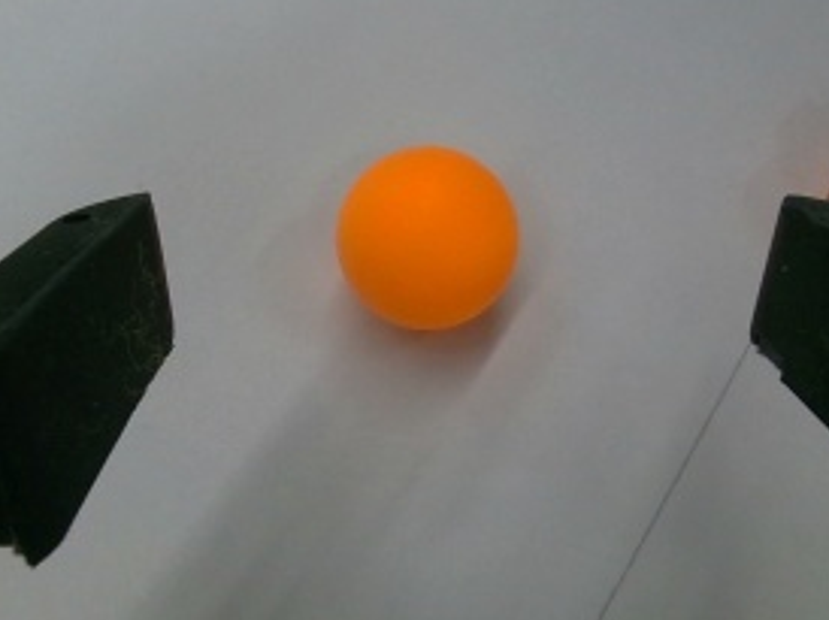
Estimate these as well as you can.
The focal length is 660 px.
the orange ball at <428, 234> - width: 4 cm
